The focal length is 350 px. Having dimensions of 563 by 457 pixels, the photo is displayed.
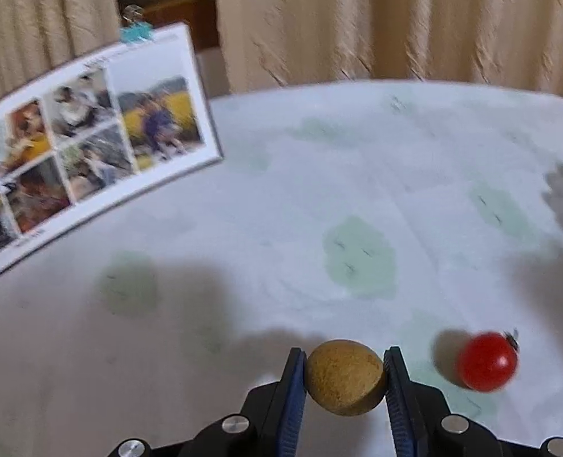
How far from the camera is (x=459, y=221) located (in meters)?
0.228

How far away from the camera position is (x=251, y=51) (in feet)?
1.920

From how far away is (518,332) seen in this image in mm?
152

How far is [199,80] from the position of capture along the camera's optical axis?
12.04 inches

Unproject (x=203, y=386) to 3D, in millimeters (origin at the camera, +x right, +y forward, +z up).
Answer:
(-41, 158, -76)

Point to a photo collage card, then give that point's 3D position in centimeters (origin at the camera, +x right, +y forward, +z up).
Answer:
(68, 149), at (-19.2, 26.7, 7.4)

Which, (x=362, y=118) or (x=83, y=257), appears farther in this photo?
(x=362, y=118)

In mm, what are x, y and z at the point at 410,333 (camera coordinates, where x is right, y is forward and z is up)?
(65, 165, -53)

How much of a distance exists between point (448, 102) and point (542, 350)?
36.0 centimetres

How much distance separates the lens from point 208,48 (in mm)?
615

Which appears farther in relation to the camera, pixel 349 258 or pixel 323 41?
pixel 323 41

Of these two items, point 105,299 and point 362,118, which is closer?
point 105,299

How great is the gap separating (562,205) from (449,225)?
0.405 feet

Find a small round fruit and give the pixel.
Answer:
(344,377)

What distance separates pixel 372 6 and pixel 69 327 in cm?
70.2

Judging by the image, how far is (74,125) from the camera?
264 millimetres

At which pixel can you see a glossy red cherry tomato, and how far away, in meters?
[486,360], 0.125 meters

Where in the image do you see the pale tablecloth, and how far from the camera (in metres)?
(292, 212), 0.256 metres

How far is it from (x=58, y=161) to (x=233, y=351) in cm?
23.6

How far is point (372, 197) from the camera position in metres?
0.259

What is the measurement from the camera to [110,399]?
0.512ft
